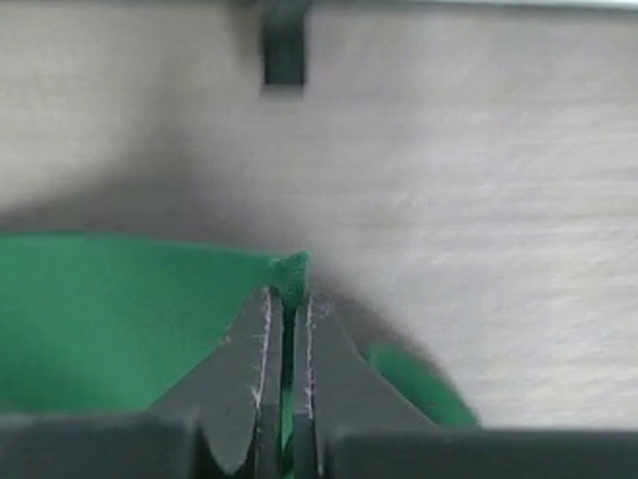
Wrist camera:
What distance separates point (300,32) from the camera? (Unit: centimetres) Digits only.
20.6

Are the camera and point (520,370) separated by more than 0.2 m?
Yep.

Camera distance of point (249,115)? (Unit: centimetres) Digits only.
24.2

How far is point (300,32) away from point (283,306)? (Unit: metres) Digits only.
0.098

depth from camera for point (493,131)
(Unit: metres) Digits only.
0.251

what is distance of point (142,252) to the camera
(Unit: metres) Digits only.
0.238

